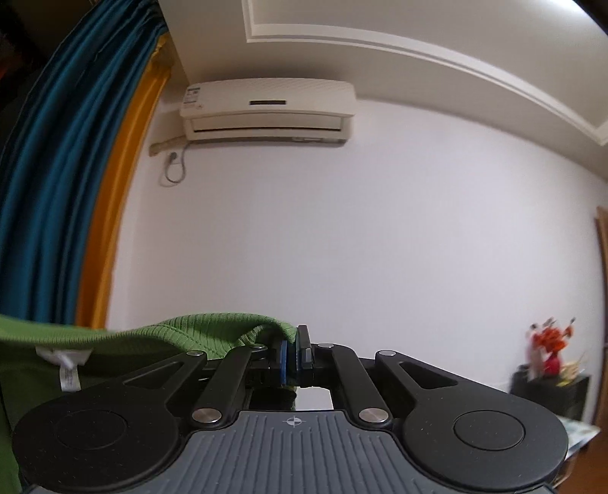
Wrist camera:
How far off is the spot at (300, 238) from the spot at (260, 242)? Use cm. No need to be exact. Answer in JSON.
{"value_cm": 11}
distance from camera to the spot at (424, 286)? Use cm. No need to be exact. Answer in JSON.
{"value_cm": 83}
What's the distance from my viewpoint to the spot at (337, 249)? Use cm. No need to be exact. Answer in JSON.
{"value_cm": 82}
